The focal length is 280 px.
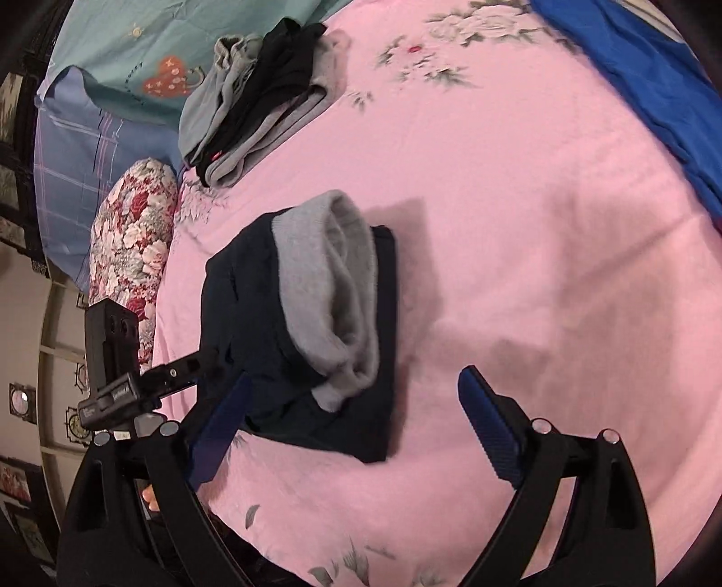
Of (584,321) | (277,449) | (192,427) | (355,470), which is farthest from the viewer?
(277,449)

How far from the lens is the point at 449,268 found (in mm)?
166

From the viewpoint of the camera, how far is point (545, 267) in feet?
0.43

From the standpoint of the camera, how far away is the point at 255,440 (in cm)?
21.5

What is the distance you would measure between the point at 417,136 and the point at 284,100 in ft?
0.64

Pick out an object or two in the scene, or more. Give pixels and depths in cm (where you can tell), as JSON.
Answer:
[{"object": "blue cloth", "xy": [654, 90]}, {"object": "floral pillow", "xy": [131, 235], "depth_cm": 50.7}]

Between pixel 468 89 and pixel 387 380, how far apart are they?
10.12 inches

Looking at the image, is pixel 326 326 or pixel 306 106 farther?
pixel 306 106

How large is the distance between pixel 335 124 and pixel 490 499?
0.37 m

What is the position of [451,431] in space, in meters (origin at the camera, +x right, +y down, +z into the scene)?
(0.052, 0.075, 0.133)

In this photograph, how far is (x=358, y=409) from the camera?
0.489 ft

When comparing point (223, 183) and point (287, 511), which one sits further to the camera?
point (223, 183)

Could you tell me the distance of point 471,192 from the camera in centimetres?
17.0

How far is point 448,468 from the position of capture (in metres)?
0.12

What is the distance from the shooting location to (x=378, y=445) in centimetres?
14.5

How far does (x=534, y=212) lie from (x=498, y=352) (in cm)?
8.8

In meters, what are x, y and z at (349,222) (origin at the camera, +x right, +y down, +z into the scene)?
(-0.005, -0.041, 0.155)

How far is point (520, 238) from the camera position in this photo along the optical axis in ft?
0.47
